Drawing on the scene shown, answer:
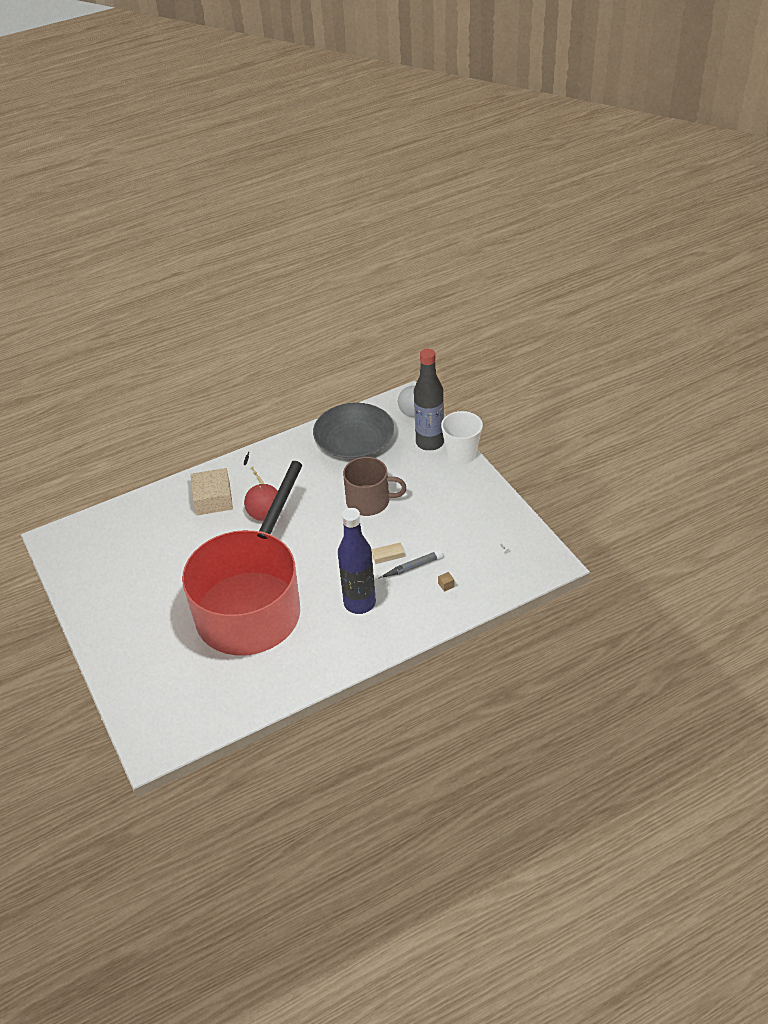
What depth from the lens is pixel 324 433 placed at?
2.38 meters

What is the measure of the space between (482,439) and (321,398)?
55.1 cm

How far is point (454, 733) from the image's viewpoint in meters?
2.74

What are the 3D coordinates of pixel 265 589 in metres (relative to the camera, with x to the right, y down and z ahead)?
(-0.220, 0.144, 2.102)

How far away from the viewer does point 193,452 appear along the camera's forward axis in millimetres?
3494

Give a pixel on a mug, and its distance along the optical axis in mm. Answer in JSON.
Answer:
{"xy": [373, 478], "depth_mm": 2267}

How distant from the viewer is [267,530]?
205.6 cm

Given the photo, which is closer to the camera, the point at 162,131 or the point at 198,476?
the point at 198,476

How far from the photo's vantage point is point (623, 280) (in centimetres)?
401.2

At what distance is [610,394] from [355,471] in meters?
1.57

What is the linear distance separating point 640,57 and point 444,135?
2.848 feet

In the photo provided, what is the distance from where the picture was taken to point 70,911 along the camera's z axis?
8.121 ft

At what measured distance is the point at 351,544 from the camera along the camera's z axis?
194.0 cm

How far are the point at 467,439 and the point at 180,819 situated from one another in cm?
112.8

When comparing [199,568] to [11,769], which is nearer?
[199,568]

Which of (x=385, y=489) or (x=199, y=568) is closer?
(x=199, y=568)

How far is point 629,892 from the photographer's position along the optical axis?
2443mm

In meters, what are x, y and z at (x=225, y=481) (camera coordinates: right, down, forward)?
(-0.316, -0.061, 2.253)

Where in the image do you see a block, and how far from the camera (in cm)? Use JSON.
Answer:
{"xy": [388, 553], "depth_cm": 213.5}
